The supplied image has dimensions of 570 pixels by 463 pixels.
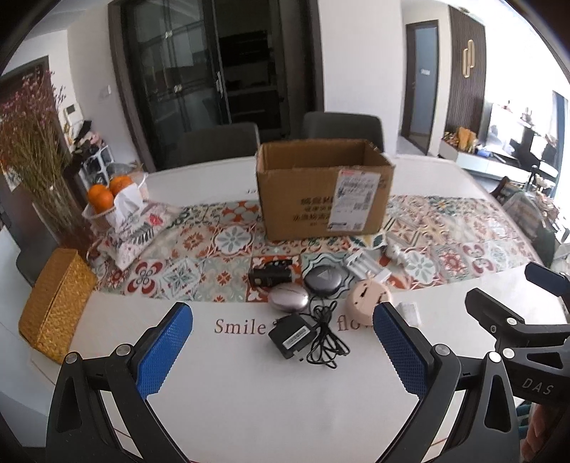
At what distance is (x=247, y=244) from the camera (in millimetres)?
444

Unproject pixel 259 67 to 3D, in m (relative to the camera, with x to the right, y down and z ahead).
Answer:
(-0.355, -2.715, 2.603)

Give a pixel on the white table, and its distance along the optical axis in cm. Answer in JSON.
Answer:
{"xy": [249, 402], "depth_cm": 23.3}

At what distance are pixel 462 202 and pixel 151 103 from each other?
83.07 inches

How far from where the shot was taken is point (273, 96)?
282.7 centimetres

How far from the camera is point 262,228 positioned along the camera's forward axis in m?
0.476

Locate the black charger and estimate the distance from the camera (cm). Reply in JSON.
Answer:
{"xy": [290, 337], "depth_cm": 27.1}

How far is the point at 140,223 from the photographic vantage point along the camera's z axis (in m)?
0.439

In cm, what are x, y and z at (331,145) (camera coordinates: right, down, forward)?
(10.9, -21.4, 44.3)

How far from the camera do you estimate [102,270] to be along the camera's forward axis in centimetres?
42.0

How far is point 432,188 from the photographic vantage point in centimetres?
55.8

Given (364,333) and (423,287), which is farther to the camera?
(423,287)

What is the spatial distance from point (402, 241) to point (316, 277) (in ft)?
0.720

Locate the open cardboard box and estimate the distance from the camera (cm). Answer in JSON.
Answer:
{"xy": [322, 194], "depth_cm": 36.4}

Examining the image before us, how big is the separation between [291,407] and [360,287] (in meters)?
0.200

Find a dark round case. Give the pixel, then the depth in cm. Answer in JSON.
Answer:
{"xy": [322, 281], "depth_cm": 33.5}

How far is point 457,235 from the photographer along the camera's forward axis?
407 millimetres

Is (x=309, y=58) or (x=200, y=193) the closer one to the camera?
(x=200, y=193)

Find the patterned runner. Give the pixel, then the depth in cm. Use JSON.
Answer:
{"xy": [213, 249], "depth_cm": 44.1}

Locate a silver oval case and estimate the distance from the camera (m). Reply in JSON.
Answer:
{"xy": [288, 298], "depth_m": 0.316}

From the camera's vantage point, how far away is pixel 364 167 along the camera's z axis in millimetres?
328

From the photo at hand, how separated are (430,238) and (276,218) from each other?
34.4 centimetres

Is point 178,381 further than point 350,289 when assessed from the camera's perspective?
No
